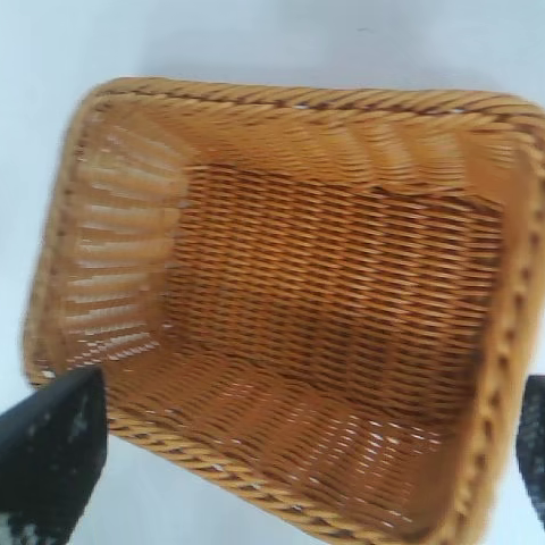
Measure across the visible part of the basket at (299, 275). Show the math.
True size: about 18.8 cm
Edges: (244, 497), (334, 91)
Apparent size = sqrt((334 - 244)^2 + (497 - 91)^2) = 416 px
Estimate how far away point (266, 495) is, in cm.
26.1
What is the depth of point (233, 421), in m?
0.307
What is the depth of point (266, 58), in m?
0.368
